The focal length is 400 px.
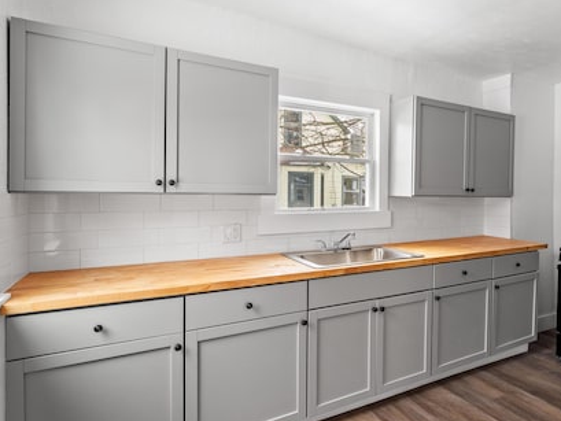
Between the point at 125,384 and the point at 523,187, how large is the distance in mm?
3443

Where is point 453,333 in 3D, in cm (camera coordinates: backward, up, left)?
(-261, -85, -119)

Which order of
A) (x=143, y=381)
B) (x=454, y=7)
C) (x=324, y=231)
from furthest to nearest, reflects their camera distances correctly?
(x=324, y=231) → (x=454, y=7) → (x=143, y=381)

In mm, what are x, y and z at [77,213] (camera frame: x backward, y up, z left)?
(-2260, -11, 1032)

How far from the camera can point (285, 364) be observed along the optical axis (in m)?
2.11

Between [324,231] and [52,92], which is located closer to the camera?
[52,92]

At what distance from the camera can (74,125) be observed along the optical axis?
76.3 inches

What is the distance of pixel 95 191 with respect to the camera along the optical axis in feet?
6.50

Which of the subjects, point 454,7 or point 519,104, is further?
point 519,104

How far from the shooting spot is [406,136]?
2.89 meters

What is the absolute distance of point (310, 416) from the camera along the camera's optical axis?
7.18 feet

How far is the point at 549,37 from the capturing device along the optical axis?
2.52 meters

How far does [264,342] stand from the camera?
2.05 metres

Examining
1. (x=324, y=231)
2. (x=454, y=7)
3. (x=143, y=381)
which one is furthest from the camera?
(x=324, y=231)

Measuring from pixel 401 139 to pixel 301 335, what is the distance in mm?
1680

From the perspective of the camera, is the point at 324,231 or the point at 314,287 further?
the point at 324,231

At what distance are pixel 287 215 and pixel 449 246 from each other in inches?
51.7

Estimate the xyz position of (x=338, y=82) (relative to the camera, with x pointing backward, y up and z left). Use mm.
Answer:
(-2889, 942, -434)

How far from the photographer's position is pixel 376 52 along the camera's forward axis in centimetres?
302

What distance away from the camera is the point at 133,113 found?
2021mm

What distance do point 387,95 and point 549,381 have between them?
2.41 m

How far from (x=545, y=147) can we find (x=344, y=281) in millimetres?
2742

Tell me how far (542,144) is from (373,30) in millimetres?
2152
